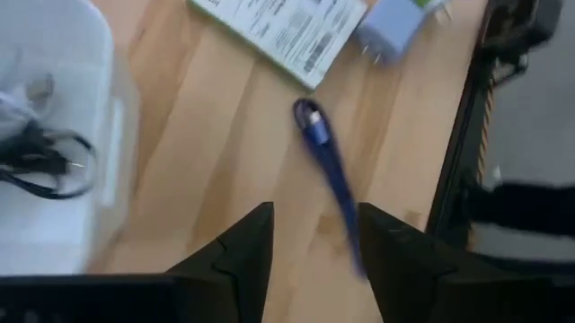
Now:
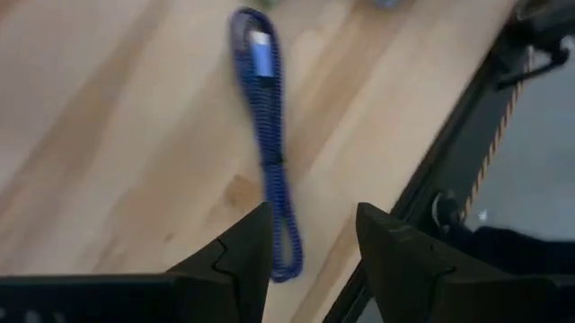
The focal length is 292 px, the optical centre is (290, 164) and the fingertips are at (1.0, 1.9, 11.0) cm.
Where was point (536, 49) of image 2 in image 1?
[502, 63]
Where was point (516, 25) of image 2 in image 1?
[482, 49]
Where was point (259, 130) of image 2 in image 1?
[329, 179]
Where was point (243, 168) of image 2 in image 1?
[324, 208]
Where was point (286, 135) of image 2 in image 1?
[347, 177]
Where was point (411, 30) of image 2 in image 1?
[411, 75]
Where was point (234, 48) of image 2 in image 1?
[300, 127]
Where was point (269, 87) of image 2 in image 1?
[328, 147]
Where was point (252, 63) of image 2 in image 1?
[313, 135]
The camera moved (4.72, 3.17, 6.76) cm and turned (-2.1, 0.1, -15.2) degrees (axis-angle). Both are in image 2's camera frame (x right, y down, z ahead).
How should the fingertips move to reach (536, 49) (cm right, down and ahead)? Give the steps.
In image 1: (502, 63)
Lens distortion: small
Corrected for the turn = (502, 63) rotated by (2.1, -0.1, 15.2) degrees = (524, 111)
Shift in y = 111 - 49 = 62 px
Pixels from centre = 111 - 164 = -53 px
Depth = (focal length · move down - pixels from centre · move ahead) / shift = (292 · 3.17 - (-53) · 6.76) / 62 = (925.64 - (-358.28)) / 62 = 1283.92 / 62 = 20.7 cm
Right of the camera ≈ 17.8 cm
Down from the camera ≈ -8.2 cm
From the fingertips = (right, down, depth) - fingertips = (17.8, -8.2, 20.7) - (1.0, 1.9, 11.0) = (16.8, -10.1, 9.7) cm
Would the fingertips close on that exact spot? no
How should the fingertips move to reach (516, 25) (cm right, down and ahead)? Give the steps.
In image 1: (482, 49)
Lens distortion: small
Corrected for the turn = (482, 49) rotated by (2.1, -0.1, 15.2) degrees = (509, 92)
Shift in y = 92 - 25 = 67 px
Pixels from centre = 92 - 164 = -72 px
Depth = (focal length · move down - pixels from centre · move ahead) / shift = (292 · 3.17 - (-72) · 6.76) / 67 = (925.64 - (-486.72)) / 67 = 1412.36 / 67 = 21.1 cm
Right of the camera ≈ 16.6 cm
Down from the camera ≈ -10.2 cm
From the fingertips = (right, down, depth) - fingertips = (16.6, -10.2, 21.1) - (1.0, 1.9, 11.0) = (15.6, -12.1, 10.1) cm
Would the fingertips close on that exact spot? no
